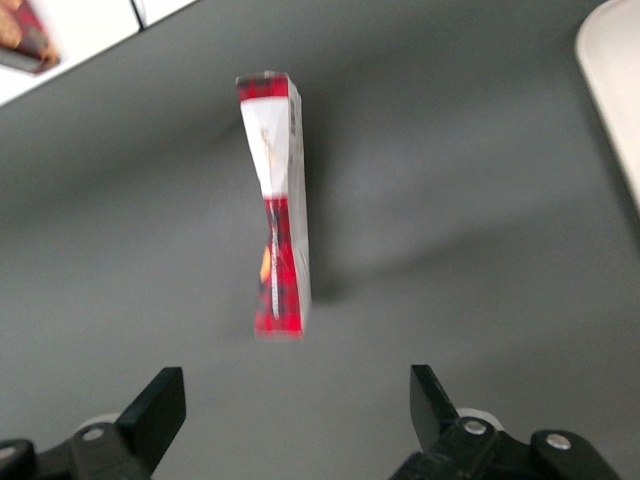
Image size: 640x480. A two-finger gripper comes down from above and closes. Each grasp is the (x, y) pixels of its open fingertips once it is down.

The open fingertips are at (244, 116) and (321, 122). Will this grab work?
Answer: No

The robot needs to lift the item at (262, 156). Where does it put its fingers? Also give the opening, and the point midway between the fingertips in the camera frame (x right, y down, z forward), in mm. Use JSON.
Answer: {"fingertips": [[259, 211], [306, 209]], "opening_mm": 40, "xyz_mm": [-33, -29, 323]}

